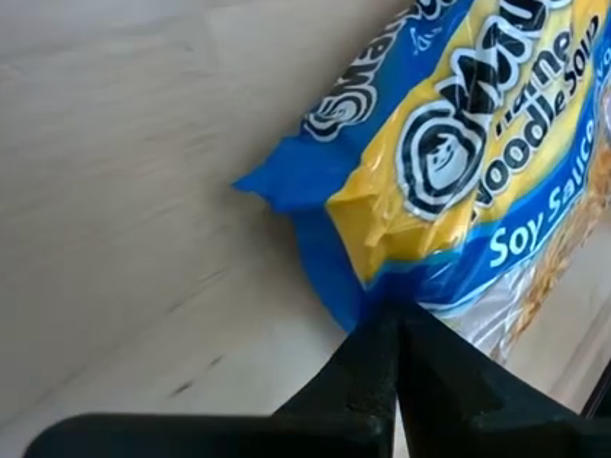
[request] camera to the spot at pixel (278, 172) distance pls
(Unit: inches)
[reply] 3.6
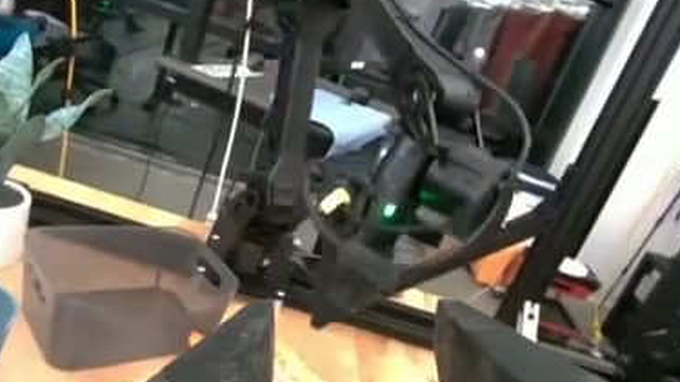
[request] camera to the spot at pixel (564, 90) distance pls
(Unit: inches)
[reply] 147.9
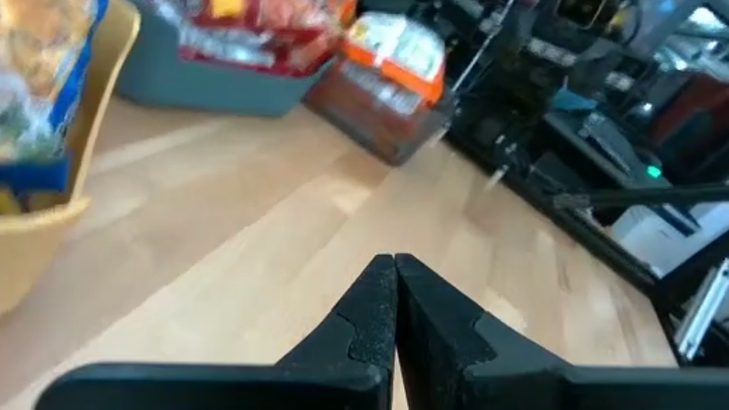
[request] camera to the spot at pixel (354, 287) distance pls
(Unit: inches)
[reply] 3.4
